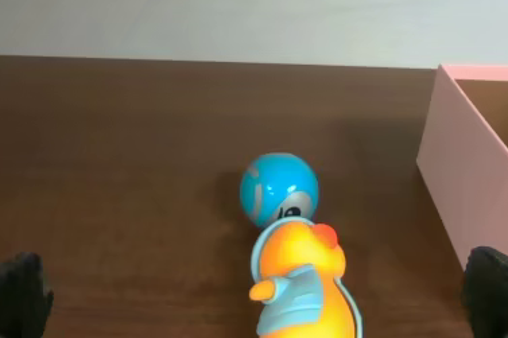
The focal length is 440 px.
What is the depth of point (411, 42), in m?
0.61
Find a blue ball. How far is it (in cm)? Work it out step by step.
Pixel: (278, 183)
Opposite edges: (239, 195), (316, 181)
Size in pixels = √((316 − 239)² + (195 − 181)²) = 78 px
Physical size ≈ 5.8 cm
Depth = focal length × physical size ÷ size in pixels = 440 × 5.8 ÷ 78 = 32.7 cm
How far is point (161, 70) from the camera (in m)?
0.61
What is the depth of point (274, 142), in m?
0.46
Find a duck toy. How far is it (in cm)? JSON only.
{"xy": [310, 325], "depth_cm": 22.2}
